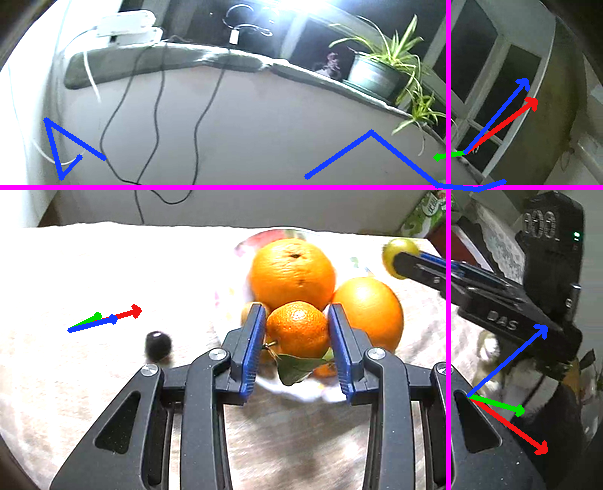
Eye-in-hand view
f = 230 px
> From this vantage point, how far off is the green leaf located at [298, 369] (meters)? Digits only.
0.108
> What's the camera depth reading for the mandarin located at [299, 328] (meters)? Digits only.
0.110
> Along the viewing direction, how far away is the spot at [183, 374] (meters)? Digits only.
0.069
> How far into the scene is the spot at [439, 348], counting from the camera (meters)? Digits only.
0.255
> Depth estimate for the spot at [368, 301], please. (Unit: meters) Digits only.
0.168
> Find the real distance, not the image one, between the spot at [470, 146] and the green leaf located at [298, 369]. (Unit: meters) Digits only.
2.439
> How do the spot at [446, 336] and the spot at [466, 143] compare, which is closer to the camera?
spot at [446, 336]
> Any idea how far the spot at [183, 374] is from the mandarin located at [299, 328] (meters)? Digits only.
0.060
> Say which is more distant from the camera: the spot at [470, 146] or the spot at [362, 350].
spot at [470, 146]
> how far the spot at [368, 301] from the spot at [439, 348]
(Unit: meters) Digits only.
0.191
